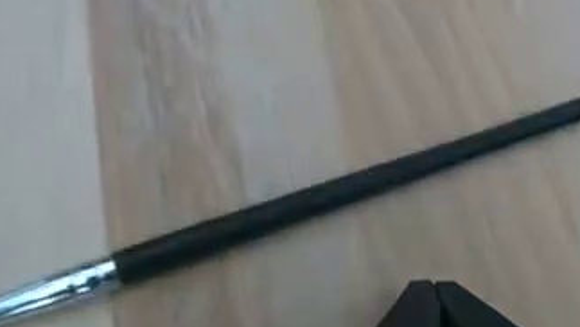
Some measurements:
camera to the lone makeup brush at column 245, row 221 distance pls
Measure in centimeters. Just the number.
10.9
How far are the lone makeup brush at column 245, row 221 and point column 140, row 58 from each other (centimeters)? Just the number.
3.9
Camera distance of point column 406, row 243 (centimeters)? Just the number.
11.3
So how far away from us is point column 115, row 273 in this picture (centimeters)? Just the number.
10.4
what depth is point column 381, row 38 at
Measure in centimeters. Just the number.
12.9
